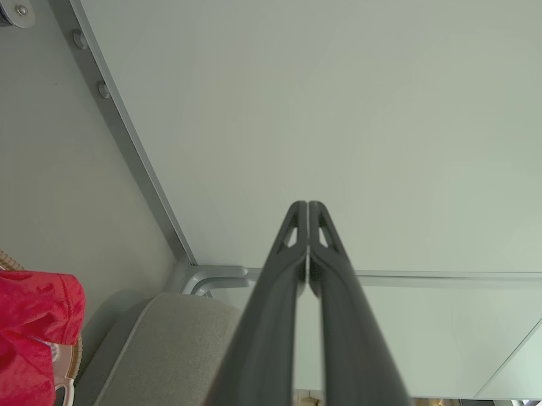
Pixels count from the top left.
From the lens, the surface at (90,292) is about 650 mm away.
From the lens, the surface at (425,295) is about 863 mm away.
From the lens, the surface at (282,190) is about 715 mm away.
